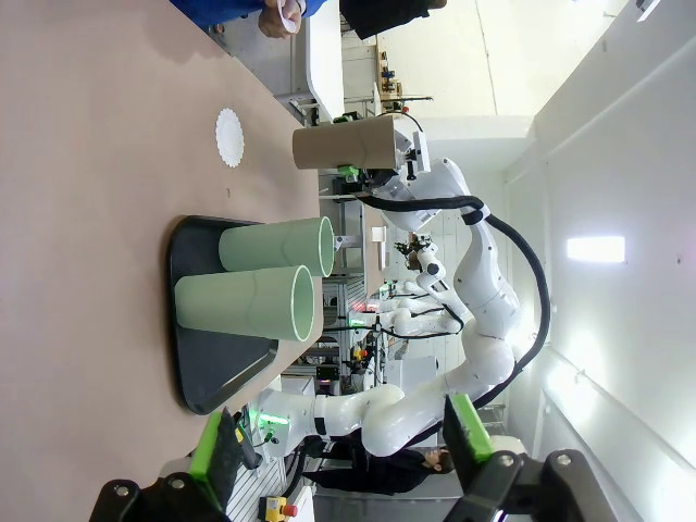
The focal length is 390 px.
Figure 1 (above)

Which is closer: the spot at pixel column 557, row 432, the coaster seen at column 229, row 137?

coaster seen at column 229, row 137

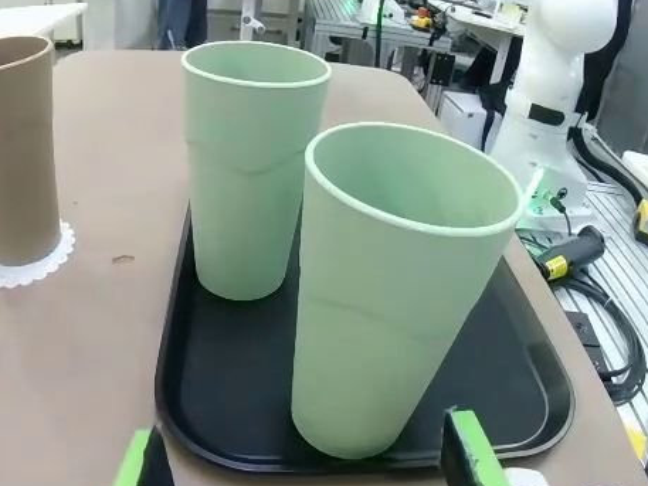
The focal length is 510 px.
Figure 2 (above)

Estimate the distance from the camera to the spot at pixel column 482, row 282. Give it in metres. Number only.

0.19

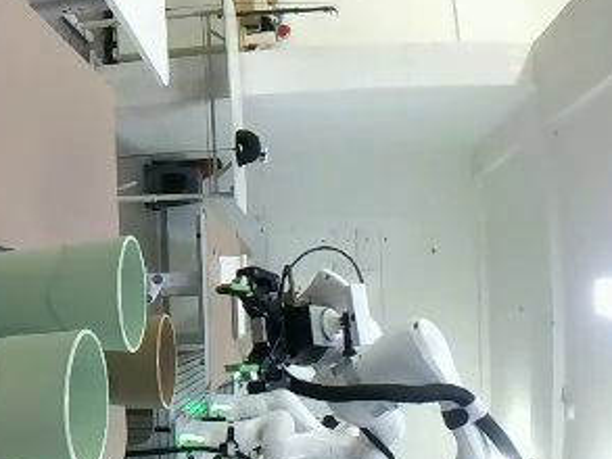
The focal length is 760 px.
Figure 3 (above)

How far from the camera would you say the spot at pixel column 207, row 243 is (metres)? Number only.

2.51

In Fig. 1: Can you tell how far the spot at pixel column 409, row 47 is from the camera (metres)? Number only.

4.13

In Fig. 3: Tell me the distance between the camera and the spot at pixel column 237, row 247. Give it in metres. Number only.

3.02

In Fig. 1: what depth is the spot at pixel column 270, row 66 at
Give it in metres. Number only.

2.43

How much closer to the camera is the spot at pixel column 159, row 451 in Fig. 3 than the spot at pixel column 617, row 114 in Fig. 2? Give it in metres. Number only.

1.18

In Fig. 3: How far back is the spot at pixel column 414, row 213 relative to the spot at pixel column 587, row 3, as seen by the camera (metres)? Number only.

1.48

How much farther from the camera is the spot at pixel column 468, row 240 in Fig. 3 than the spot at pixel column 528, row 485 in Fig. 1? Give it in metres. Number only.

5.18

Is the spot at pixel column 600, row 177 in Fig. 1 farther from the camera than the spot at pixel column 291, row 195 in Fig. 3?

No.

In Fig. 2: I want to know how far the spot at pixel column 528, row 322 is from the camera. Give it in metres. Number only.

0.36

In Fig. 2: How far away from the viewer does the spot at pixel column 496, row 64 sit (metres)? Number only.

2.25

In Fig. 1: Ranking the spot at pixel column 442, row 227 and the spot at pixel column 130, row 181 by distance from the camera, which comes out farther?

spot at pixel column 442, row 227

